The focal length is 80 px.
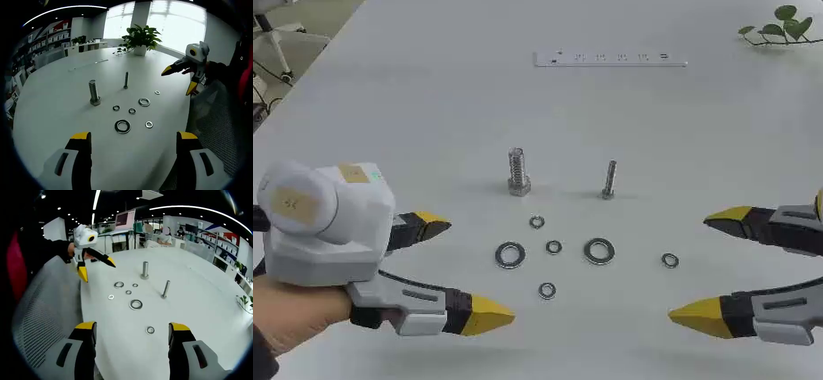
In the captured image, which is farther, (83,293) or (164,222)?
(164,222)

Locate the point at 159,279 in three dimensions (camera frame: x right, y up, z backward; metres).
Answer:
(0.121, 0.030, -0.318)

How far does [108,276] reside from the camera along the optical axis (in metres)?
0.34

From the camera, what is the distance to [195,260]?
1.814 feet

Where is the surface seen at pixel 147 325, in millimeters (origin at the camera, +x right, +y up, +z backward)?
(41, -88, -175)

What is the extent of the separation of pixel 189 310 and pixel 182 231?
415.7cm

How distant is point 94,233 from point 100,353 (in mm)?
307

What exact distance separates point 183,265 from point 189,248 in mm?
721

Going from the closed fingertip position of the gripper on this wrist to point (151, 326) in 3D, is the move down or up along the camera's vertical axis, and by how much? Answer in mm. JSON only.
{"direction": "down", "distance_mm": 29}

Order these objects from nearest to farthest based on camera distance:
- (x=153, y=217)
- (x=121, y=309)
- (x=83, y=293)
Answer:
(x=121, y=309) < (x=83, y=293) < (x=153, y=217)

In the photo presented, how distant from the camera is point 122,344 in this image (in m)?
0.14

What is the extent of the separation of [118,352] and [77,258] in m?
0.26

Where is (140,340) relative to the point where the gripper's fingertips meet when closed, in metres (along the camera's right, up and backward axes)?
(0.019, -0.049, -0.023)

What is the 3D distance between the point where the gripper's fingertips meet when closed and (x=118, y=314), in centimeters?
8.2

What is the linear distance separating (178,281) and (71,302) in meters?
0.41

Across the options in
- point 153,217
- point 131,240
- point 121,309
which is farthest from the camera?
point 153,217

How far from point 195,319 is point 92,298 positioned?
316mm

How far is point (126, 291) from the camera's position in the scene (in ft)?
0.88

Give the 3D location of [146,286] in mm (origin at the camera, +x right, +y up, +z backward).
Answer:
(60, 3, -287)

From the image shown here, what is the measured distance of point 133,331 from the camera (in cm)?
16.5

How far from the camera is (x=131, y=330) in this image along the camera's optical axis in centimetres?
16.7

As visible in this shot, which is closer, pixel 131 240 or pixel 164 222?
pixel 131 240

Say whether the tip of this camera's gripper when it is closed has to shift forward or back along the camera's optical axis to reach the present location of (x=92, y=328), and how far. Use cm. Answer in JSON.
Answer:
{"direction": "back", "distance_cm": 5.5}

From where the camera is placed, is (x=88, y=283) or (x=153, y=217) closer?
(x=88, y=283)

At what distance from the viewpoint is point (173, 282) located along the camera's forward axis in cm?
29.8

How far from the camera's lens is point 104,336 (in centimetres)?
15.6

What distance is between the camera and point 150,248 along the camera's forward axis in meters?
0.75
